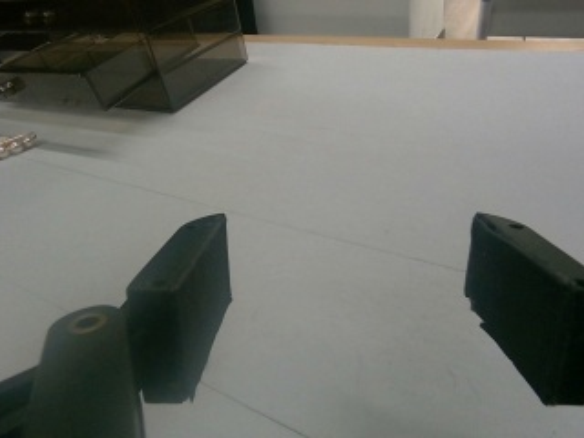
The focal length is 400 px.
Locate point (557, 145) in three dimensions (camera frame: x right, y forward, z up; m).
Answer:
(0.168, 0.241, 0.047)

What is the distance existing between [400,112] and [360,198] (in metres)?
0.112

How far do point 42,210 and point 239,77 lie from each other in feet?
0.755

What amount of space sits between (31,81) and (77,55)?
0.236ft

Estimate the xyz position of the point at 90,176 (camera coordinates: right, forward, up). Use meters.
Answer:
(-0.147, 0.298, 0.031)

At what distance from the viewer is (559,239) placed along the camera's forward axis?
0.598 ft

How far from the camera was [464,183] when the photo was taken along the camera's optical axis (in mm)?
226

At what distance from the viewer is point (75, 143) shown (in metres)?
0.347

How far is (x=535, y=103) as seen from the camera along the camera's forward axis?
28.5 cm

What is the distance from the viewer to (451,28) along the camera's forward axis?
6.805ft

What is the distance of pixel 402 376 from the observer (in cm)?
14.5

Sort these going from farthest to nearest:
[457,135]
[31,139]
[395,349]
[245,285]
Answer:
[31,139]
[457,135]
[245,285]
[395,349]

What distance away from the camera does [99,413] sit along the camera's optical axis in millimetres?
49

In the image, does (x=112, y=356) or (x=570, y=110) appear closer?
(x=112, y=356)

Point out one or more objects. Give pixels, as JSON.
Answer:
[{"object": "box", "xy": [101, 55]}]

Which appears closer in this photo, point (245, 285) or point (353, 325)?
point (353, 325)

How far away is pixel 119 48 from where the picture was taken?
0.344 metres

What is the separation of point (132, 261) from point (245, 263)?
6.4 centimetres
